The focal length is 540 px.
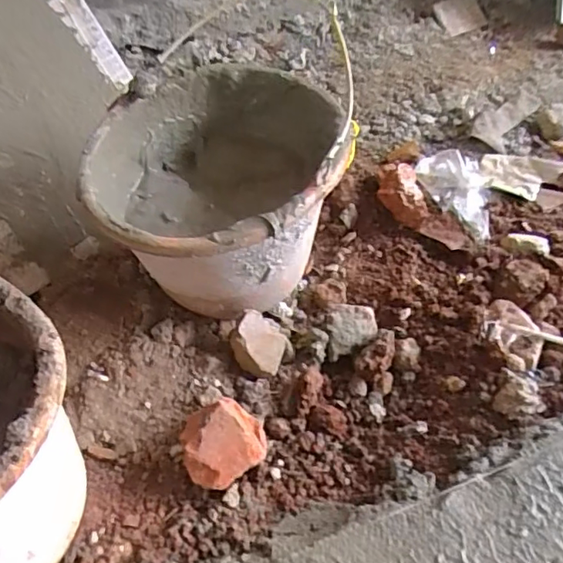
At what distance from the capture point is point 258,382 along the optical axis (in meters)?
0.593

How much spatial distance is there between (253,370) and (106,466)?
179 mm

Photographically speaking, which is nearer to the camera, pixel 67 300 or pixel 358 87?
pixel 67 300

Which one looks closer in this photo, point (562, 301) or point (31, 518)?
point (31, 518)

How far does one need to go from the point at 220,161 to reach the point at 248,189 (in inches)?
2.95

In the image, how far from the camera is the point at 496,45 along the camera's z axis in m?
1.071

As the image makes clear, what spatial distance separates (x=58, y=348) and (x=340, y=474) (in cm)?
29.6

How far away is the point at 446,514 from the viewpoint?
450 mm

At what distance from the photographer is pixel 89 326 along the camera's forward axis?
64.1 cm

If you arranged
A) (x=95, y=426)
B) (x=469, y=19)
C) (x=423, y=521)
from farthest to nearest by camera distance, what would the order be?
(x=469, y=19), (x=95, y=426), (x=423, y=521)

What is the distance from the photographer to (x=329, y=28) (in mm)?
1065

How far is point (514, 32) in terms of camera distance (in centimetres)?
108.3

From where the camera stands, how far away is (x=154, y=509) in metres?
0.523

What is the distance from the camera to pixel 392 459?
53.2 cm

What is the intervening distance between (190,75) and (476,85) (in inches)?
22.66

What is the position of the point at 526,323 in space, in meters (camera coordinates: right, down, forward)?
(0.265, 0.045, 0.587)

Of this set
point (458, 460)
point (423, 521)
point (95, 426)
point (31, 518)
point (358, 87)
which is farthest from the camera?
point (358, 87)

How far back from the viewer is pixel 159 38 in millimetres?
1042

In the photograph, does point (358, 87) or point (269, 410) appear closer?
point (269, 410)

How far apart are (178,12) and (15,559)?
94.6 centimetres

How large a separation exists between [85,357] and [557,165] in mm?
700

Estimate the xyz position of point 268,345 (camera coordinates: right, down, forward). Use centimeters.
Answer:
(-1.5, 7.1, 59.7)

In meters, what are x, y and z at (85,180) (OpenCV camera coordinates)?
(-0.187, -0.096, 0.516)
